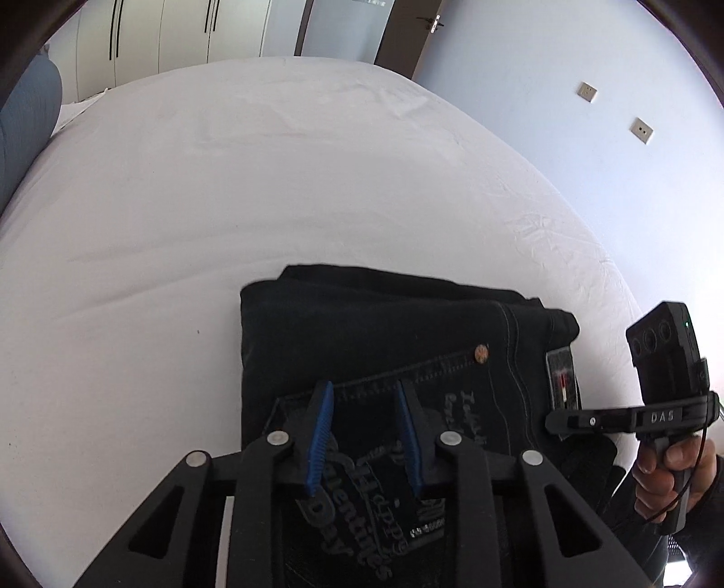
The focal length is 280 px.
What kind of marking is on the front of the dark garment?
Printed lettering
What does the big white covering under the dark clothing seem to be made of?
It seems to be made of fabric, like a bed sheet.
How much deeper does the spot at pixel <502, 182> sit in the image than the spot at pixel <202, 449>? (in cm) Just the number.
26.1
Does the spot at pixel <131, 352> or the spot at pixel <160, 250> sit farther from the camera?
spot at pixel <160, 250>
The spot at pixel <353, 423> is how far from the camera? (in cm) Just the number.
11.9
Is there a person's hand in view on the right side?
Yes, a hand is holding a black device on the right.
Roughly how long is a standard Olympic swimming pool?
About 50 metres
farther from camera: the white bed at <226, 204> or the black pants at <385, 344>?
white bed
